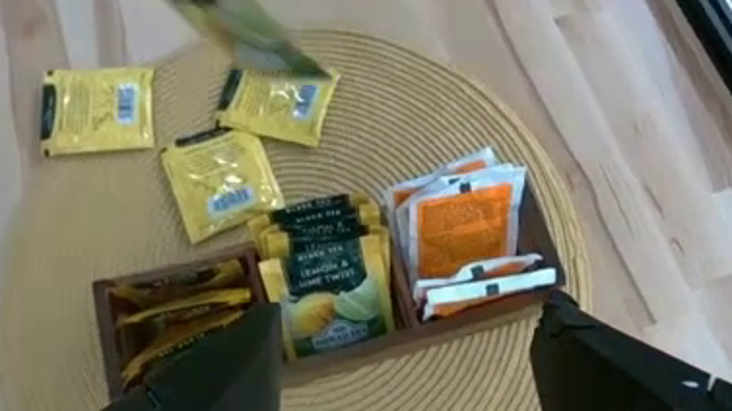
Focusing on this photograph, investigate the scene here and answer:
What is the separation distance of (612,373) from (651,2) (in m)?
0.48

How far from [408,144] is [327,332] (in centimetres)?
14.8

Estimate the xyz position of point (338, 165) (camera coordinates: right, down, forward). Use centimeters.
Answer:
(-1.8, -2.6, 42.6)

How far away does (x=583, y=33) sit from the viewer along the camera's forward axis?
47.3 cm

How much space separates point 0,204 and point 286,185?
188mm

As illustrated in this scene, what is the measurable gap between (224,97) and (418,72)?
13.7 cm

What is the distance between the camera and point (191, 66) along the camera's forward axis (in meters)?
0.45

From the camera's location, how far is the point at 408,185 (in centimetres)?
33.8

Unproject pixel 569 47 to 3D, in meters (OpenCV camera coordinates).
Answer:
(0.149, -0.115, 0.468)

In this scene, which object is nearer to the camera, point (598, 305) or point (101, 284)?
point (101, 284)

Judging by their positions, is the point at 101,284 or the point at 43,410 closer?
the point at 101,284

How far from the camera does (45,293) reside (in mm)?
390

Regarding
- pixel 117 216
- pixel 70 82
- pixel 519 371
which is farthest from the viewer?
pixel 70 82

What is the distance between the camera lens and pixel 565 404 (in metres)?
0.09

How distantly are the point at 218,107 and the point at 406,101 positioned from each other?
0.13m

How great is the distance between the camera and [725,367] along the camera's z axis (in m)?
0.38

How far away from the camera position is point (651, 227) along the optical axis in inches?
16.36

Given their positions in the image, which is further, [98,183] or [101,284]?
[98,183]

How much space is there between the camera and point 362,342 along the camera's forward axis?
334 mm

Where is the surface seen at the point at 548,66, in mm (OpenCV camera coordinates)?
(131, -100, 461)

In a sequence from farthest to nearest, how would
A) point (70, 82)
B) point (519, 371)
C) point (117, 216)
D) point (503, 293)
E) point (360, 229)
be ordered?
point (70, 82) → point (117, 216) → point (519, 371) → point (360, 229) → point (503, 293)

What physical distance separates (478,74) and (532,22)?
0.06 meters

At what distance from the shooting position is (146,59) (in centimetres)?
45.6
